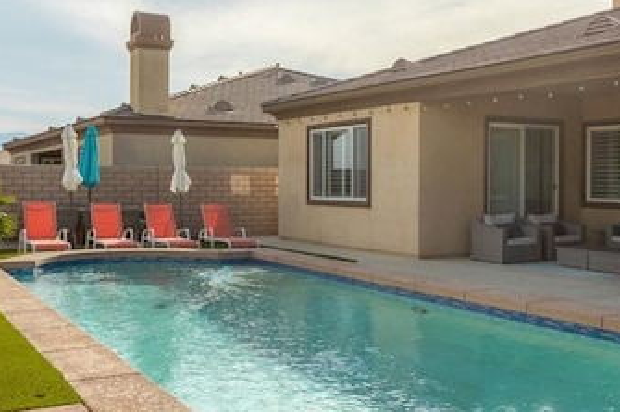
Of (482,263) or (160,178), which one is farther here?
(160,178)

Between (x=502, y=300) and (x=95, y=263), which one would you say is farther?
(x=95, y=263)

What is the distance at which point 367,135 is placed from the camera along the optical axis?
1463 cm

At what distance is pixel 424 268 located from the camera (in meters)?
11.8

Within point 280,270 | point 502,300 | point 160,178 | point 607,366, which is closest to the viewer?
point 607,366

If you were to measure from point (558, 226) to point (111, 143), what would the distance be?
1177 centimetres

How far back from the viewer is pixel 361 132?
1486cm

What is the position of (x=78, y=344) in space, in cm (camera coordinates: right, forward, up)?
(-194, 664, -117)

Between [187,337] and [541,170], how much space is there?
817 cm

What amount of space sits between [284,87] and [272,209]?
5604mm

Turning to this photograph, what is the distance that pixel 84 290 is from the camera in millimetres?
11992

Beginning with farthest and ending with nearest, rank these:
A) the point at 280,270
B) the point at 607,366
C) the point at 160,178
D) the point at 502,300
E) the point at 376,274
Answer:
the point at 160,178
the point at 280,270
the point at 376,274
the point at 502,300
the point at 607,366

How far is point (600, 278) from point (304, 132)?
781 cm

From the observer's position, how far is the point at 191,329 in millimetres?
9088

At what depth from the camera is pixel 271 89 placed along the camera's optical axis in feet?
77.3

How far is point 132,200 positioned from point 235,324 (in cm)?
971

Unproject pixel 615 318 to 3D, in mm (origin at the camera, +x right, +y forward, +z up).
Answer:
(3081, 7546, -1139)

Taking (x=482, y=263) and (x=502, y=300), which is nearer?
(x=502, y=300)

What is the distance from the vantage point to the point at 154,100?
20.9 m

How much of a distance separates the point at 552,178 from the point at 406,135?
3.08 meters

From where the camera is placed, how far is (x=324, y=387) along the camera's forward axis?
6644 millimetres

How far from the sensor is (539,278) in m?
10.9

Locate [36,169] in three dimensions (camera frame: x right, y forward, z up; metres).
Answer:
(-6.01, 17.49, 0.81)
